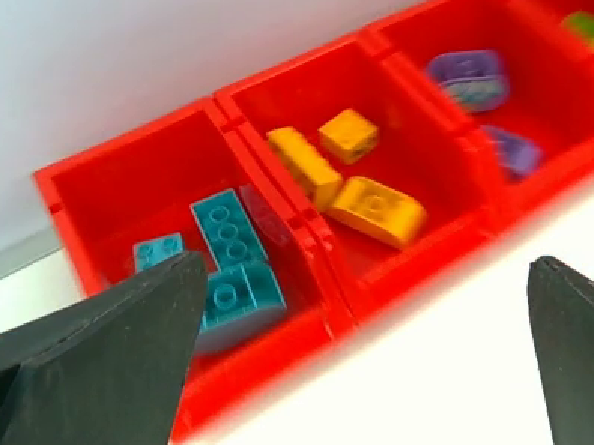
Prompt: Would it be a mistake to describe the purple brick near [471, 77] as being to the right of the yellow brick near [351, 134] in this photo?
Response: no

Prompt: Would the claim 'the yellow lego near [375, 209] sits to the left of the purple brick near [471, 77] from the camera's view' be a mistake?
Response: no

